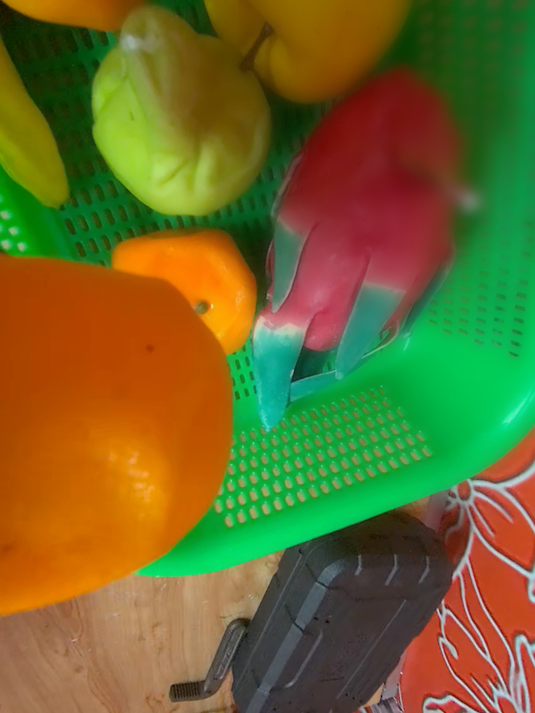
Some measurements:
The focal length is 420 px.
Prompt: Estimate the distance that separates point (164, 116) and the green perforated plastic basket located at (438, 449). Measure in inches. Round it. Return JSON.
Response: {"value_in": 9}

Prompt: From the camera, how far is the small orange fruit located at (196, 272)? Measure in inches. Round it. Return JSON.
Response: {"value_in": 8}

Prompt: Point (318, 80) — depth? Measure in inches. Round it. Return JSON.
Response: {"value_in": 7}

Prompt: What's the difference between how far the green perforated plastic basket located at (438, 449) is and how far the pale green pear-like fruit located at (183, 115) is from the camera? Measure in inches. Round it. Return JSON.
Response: {"value_in": 4}

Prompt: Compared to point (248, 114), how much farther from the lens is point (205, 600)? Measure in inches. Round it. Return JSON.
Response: {"value_in": 8}

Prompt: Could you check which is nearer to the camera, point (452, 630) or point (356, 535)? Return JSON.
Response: {"value": "point (356, 535)"}

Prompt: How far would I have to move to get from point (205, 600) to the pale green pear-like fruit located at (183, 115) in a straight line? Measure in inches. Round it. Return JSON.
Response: {"value_in": 15}

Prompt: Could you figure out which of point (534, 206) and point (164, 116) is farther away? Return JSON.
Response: {"value": "point (534, 206)"}

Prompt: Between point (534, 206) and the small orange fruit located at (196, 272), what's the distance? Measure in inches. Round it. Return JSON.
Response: {"value_in": 6}

